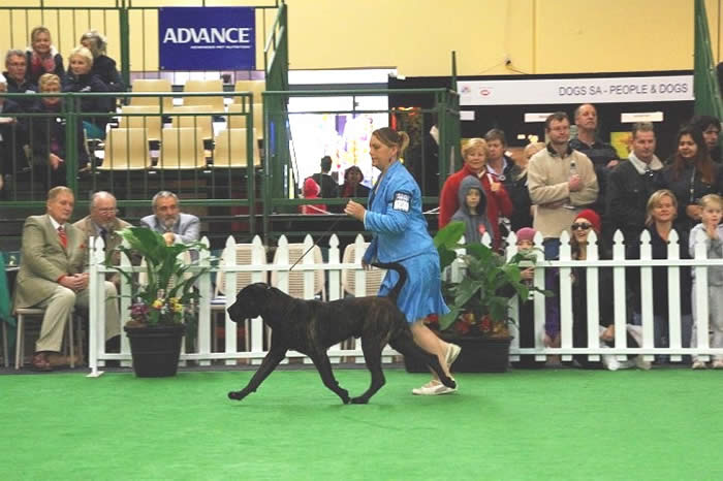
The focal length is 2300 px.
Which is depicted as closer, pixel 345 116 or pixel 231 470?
pixel 231 470

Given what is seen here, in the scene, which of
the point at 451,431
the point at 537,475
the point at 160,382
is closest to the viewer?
the point at 537,475

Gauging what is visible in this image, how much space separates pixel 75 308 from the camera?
53.1 feet

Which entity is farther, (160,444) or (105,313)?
(105,313)

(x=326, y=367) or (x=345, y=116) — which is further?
(x=345, y=116)

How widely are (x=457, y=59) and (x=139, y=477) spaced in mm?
19722

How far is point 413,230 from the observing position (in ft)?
41.9

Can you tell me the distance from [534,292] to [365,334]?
10.7 ft

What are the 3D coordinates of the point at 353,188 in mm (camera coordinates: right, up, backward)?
(-63, 427, -18799)

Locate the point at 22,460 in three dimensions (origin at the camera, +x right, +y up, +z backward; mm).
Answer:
(-1438, -934, -9735)

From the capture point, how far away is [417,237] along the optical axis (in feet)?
42.0

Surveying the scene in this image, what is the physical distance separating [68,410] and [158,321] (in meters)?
2.61

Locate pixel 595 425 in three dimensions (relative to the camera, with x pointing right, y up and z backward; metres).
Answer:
(1.13, -0.89, -11.08)

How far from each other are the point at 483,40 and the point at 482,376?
561 inches

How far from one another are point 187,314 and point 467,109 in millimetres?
11015

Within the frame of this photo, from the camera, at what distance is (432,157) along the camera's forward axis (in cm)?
1932

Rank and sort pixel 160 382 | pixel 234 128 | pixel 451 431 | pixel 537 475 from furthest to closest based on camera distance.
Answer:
pixel 234 128 → pixel 160 382 → pixel 451 431 → pixel 537 475

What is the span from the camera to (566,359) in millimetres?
15520

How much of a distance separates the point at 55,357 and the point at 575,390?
4.15 meters

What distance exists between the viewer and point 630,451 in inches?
388

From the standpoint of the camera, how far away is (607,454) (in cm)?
975

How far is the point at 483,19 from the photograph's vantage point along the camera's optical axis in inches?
1119

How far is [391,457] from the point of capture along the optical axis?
31.6 feet
